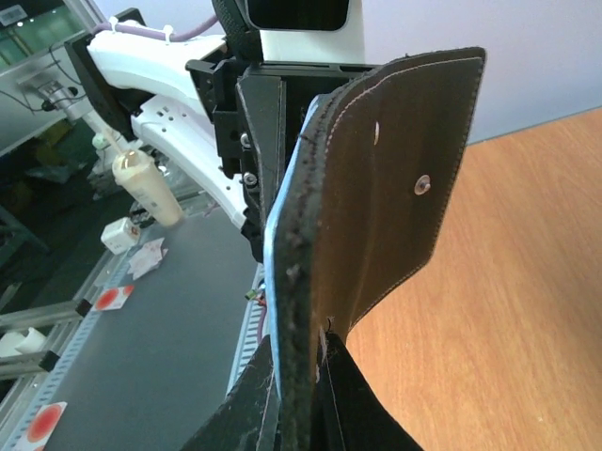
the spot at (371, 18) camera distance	59.7 cm
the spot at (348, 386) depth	6.4 cm
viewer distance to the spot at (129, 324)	65.0 cm
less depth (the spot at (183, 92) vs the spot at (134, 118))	the spot at (183, 92)
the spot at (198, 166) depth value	46.3 cm
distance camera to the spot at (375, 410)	5.7 cm
